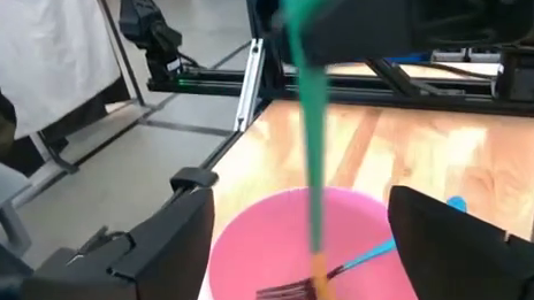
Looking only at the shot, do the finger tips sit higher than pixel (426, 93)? No.
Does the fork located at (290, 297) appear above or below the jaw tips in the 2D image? Below.
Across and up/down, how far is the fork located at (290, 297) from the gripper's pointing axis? 1.0 centimetres to the right, then 16.0 centimetres down.
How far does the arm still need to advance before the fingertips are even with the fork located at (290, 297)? About 12.8 centimetres.
